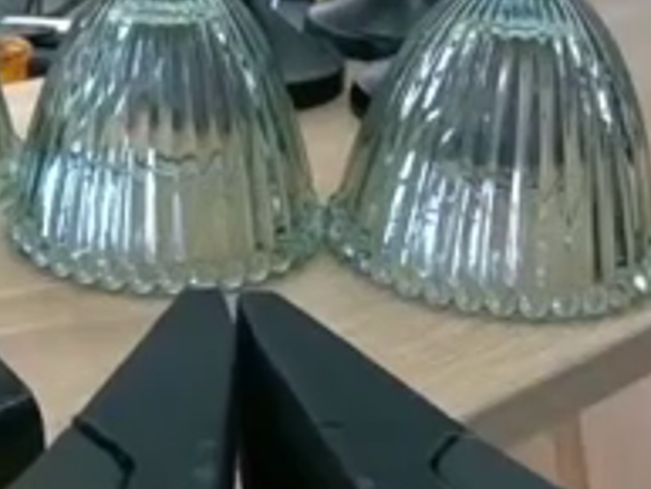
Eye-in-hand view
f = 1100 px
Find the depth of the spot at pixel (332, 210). It's 0.217 m away.
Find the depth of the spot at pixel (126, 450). It's 0.072 m away.
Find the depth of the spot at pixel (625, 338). It's 0.192 m away.
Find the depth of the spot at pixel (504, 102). It's 0.195 m away.
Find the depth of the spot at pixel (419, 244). It's 0.199 m away.
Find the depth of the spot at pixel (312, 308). It's 0.192 m away.
